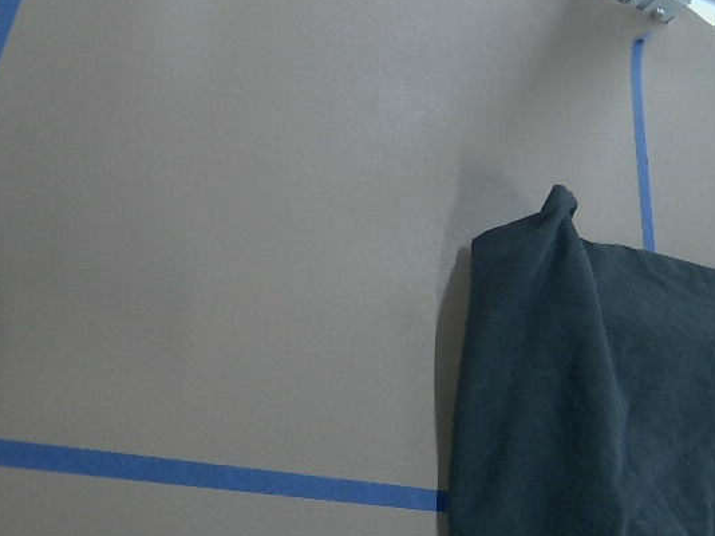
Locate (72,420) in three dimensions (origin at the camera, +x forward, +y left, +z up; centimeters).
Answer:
(25.7, 11.7, -6.3)

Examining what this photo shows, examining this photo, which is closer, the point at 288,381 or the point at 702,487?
the point at 288,381

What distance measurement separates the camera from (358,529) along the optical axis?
287mm

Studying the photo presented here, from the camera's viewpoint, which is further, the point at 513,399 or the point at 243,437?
the point at 513,399

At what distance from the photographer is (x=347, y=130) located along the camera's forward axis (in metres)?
0.35

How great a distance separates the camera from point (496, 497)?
0.31m

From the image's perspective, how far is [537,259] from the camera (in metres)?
0.34

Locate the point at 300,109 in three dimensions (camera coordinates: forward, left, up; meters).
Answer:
(0.344, 0.031, 0.088)

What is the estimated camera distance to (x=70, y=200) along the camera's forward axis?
283 millimetres

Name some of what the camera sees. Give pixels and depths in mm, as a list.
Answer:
- small peak (560, 203): 340 mm

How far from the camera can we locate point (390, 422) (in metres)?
0.31

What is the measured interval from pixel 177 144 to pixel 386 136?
0.390 feet

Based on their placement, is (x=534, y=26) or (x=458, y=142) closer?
(x=458, y=142)

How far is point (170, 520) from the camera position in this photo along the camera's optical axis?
10.21 inches

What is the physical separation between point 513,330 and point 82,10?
10.85 inches

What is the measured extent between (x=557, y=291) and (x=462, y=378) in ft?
0.24

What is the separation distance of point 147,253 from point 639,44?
1.319ft

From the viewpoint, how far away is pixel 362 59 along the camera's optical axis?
37.1 centimetres
